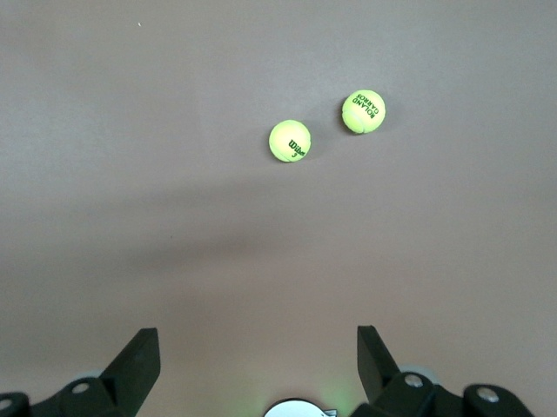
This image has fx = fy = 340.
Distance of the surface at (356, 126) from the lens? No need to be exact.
Approx. 54cm.
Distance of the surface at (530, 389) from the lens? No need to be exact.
Approx. 71cm.
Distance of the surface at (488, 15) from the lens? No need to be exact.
Approx. 54cm.
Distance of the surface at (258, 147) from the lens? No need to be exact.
Approx. 59cm.
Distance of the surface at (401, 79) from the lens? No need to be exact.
Approx. 57cm.
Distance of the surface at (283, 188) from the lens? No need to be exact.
Approx. 61cm.
